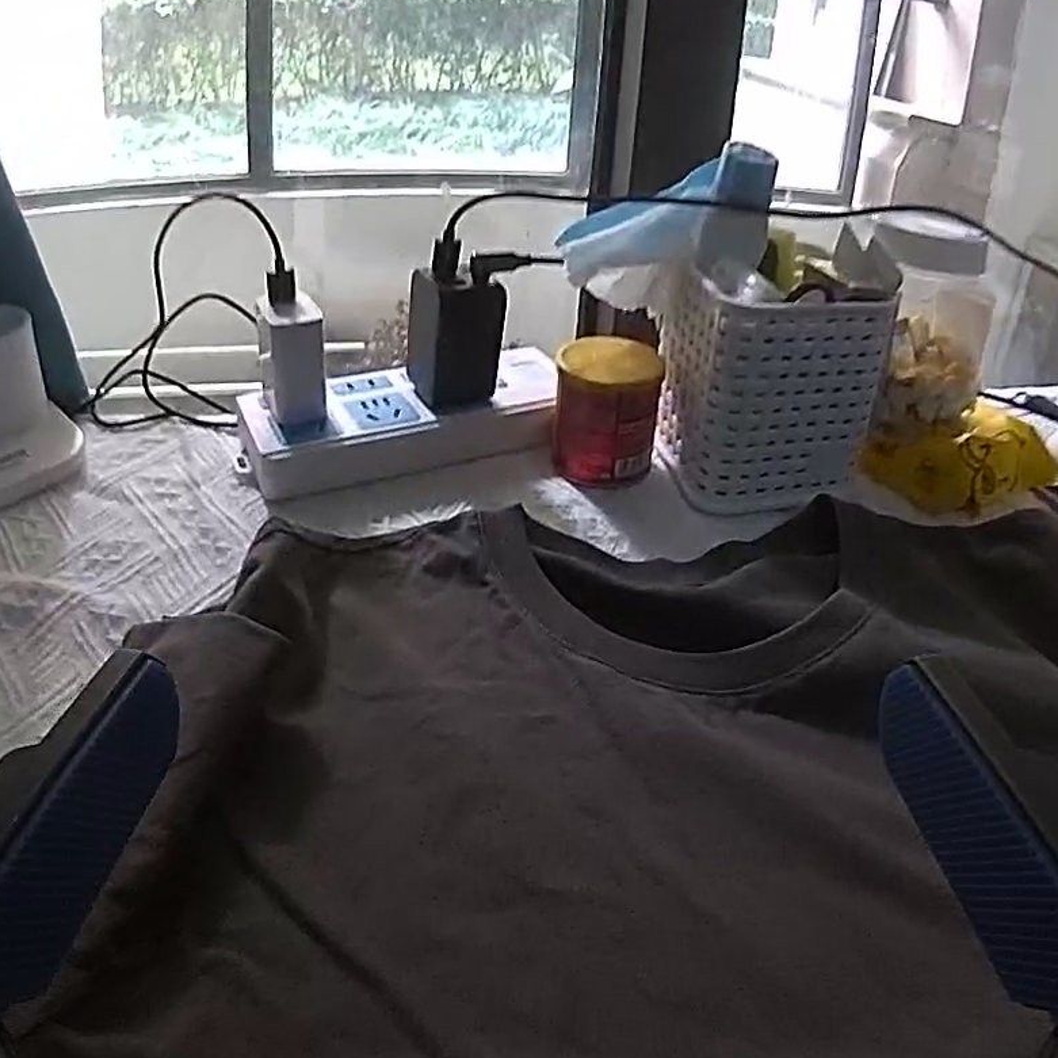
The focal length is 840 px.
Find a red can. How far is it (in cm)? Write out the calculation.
Position in the image: (608, 375)
Edge pixels: (605, 483), (611, 336)
Size in pixels = sqrt((611 - 605)^2 + (483 - 336)^2) = 147 px
Actual size: about 7.6 cm
Depth = focal length * actual size / size in pixels = 840 * 7.6 / 147 = 43.4 cm
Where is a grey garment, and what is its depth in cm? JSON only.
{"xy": [526, 925], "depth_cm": 21.1}
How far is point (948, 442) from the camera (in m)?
0.40
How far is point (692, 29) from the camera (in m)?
0.44
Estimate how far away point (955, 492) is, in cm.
39.2
